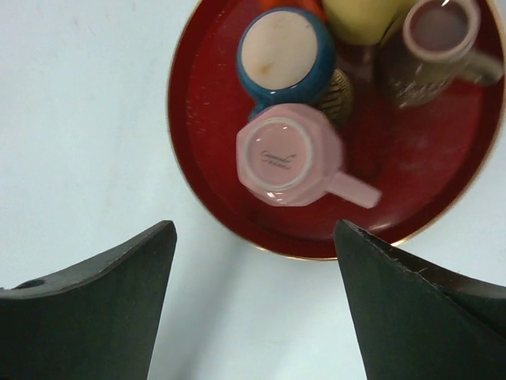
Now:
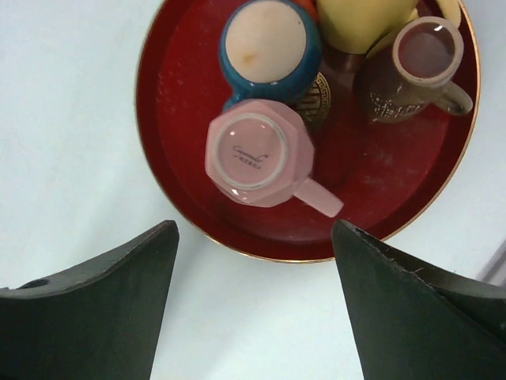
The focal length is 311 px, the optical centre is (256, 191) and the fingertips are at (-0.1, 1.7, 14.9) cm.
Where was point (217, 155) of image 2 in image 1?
[247, 162]
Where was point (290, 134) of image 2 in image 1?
[314, 132]
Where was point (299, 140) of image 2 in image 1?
[323, 136]
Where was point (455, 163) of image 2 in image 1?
[492, 136]
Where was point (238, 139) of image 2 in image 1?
[265, 144]
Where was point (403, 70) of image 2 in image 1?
[418, 50]
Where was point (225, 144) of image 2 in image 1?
[253, 150]
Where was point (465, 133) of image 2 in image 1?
[499, 102]
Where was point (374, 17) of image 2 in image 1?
[381, 5]
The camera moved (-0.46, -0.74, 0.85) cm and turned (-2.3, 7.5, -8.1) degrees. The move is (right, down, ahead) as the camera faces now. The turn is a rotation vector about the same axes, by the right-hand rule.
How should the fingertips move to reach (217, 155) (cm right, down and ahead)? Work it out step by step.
Match in image 1: (247, 162)
Lens distortion: small
Corrected for the turn = (247, 162) rotated by (2.3, -7.5, 8.1) degrees = (211, 145)
Shift in y = 145 − 155 = -10 px
Pixels from centre = 145 − 191 = -46 px
Depth = (focal length × move down − pixels from centre × move ahead) ÷ shift = (311 × (-0.74) − (-46) × 0.85) ÷ (-10) = (-230.14 − (-39.1)) ÷ (-10) = -191.04 ÷ (-10) = 19.1 cm
Right of the camera = (x − centre x) × depth ÷ focal length = (217 − 256) × 19.1 ÷ 311 = -2.4 cm
Down from the camera = (y − centre y) × depth ÷ focal length = (155 − 191) × 19.1 ÷ 311 = -2.2 cm
From the fingertips = (right, down, depth) − fingertips = (-2.4, -2.2, 19.1) − (-0.1, 1.7, 14.9) = (-2.3, -3.9, 4.2) cm
Would closing now pinch that exact spot? no
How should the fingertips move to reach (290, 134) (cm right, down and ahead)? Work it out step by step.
Match in image 1: (314, 132)
Lens distortion: small
Corrected for the turn = (314, 132) rotated by (2.3, -7.5, 8.1) degrees = (282, 126)
Shift in x = 282 − 290 = -8 px, too small to triangulate
Depth by eye ≈ 18.7 cm
Right of the camera = (x − centre x) × depth ÷ focal length = (290 − 256) × 18.7 ÷ 311 = 2.0 cm
Down from the camera = (y − centre y) × depth ÷ focal length = (134 − 191) × 18.7 ÷ 311 = -3.4 cm
From the fingertips = (right, down, depth) − fingertips = (2.0, -3.4, 18.7) − (-0.1, 1.7, 14.9) = (2.1, -5.1, 3.8) cm
Would closing now pinch that exact spot? no
